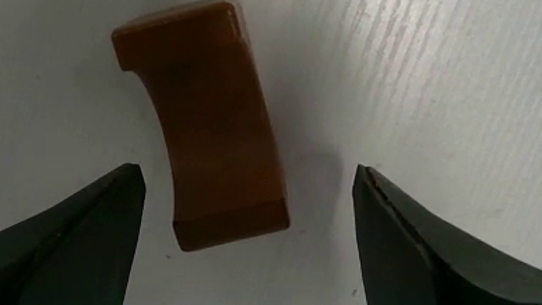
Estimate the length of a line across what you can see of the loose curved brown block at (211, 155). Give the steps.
Actual size ≈ 5.9 cm
Edge pixels: (172, 9), (234, 240)
Apparent size = √((234 − 172)² + (240 − 9)²) = 239 px
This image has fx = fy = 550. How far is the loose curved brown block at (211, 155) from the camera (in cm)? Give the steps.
Depth = focal length × actual size ÷ apparent size = 550 × 5.9 ÷ 239 = 13.6 cm
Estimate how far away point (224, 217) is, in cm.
13.9
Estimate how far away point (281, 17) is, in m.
0.154
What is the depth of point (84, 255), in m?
0.104
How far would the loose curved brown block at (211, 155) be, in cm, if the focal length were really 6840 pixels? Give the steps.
Depth = focal length × actual size ÷ apparent size = 6840 × 5.9 ÷ 239 = 168.9 cm
